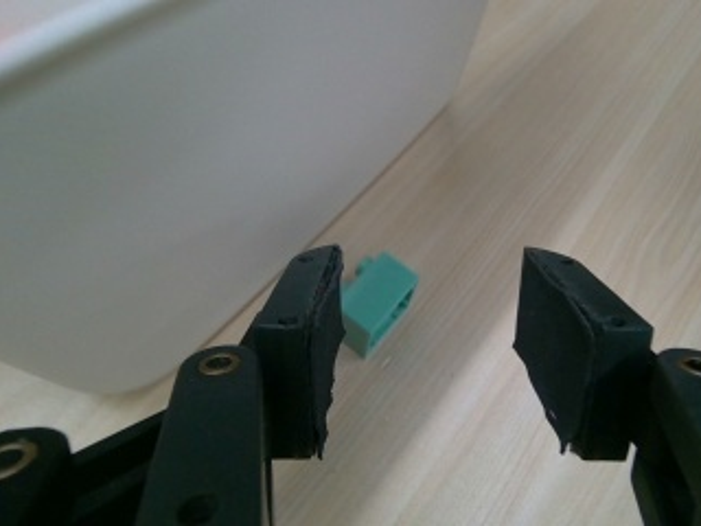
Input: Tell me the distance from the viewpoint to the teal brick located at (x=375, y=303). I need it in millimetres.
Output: 181
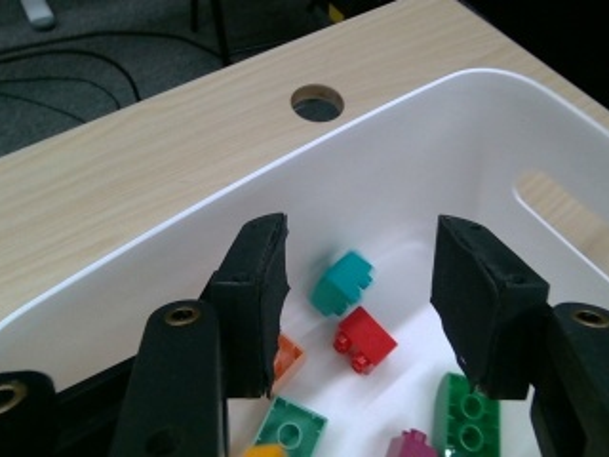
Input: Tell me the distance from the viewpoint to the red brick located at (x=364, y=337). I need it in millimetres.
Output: 236
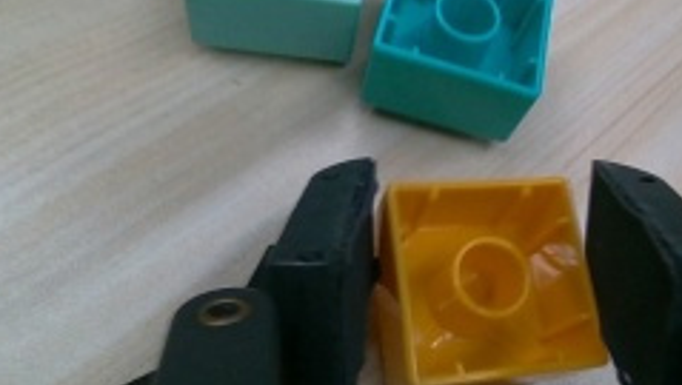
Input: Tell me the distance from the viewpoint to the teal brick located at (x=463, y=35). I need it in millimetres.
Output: 113
